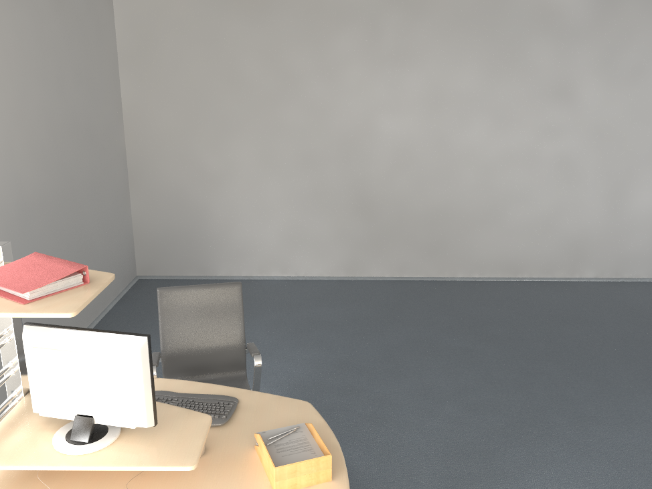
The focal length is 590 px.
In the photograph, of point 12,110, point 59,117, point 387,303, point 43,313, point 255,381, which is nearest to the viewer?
point 43,313

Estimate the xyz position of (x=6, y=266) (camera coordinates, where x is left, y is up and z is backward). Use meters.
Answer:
(1.21, -0.08, -2.26)

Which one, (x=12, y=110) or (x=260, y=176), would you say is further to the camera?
(x=260, y=176)

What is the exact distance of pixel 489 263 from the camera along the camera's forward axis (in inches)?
264

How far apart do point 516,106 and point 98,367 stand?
5283mm

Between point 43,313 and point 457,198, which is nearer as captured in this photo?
point 43,313

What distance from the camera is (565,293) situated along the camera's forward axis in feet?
20.8

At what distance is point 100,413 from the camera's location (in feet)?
7.39

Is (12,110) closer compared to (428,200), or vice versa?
(12,110)

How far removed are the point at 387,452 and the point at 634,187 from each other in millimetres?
4518

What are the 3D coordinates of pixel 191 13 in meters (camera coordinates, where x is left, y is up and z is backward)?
(1.36, 2.33, -5.98)

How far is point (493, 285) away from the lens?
6.55 m

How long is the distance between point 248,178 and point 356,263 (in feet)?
5.01

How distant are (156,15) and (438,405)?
15.2 feet

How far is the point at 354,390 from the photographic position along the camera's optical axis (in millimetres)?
4369

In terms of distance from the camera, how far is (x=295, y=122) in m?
6.28

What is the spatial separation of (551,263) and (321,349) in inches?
124

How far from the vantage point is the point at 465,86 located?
6.17m

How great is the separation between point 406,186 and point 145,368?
4669 mm

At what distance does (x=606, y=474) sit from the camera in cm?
345

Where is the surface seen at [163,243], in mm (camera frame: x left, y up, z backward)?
(1823, 8, -6650)

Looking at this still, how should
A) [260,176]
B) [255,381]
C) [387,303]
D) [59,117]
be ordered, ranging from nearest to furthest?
1. [255,381]
2. [59,117]
3. [387,303]
4. [260,176]

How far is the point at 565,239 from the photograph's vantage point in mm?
6613
